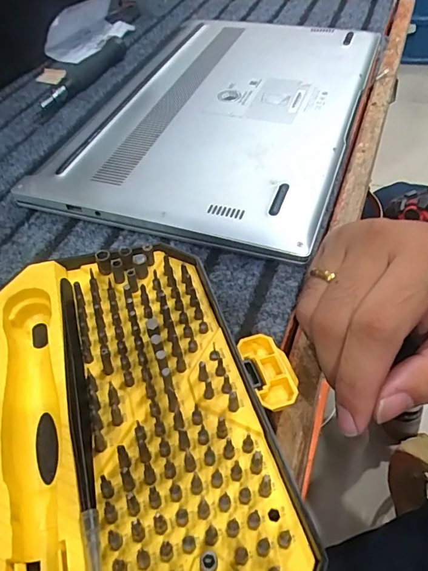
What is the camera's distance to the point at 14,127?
39.0 centimetres

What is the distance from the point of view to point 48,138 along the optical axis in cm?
37.4

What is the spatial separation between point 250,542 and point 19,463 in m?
0.096

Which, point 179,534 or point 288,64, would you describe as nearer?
point 179,534

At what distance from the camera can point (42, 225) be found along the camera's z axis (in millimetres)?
297

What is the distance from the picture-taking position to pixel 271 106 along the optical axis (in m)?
0.341

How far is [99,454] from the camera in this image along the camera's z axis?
0.166 meters

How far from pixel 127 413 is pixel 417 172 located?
5.822 feet

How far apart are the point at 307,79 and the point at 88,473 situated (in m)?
0.345

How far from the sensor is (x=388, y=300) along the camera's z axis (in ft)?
0.559

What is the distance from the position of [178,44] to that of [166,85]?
0.087 m

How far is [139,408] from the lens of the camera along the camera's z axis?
181 millimetres

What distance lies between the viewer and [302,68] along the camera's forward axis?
377 millimetres

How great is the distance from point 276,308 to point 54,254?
0.489 ft

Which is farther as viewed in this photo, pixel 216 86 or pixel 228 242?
pixel 216 86

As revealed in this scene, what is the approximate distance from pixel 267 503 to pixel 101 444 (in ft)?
0.221

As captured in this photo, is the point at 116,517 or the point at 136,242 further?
the point at 136,242

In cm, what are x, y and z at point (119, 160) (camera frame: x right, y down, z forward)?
(-6.9, -9.0, 30.9)

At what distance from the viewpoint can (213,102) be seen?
35.2cm

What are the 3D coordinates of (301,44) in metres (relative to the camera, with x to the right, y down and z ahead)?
(0.085, -0.235, 0.416)

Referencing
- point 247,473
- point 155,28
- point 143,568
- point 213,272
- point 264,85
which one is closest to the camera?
point 143,568

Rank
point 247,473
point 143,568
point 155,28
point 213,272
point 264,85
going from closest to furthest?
point 143,568
point 247,473
point 213,272
point 264,85
point 155,28

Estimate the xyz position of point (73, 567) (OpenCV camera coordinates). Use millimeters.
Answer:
(-45, 89, 135)
